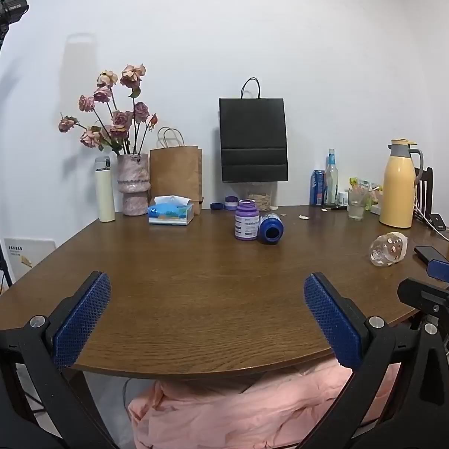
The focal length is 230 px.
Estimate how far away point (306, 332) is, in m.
0.24
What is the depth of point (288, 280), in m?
0.37
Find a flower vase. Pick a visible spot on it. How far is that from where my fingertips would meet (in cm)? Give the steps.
Where the fingertips would meet: pixel (206, 266), depth ≈ 13.1 cm
Flower vase: pixel (132, 167), depth ≈ 80.8 cm
Ahead = object depth − fingertip depth = 80.8 − 13.1 = 67.7 cm
Right of the fingertips ≈ -27.1 cm
Down from the fingertips ≈ -18.1 cm
Straight-line distance = √(ahead² + right² + down²) = √(67.7² + (-27.1)² + (-18.1)²) = 75.1 cm
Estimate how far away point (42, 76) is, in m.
0.79
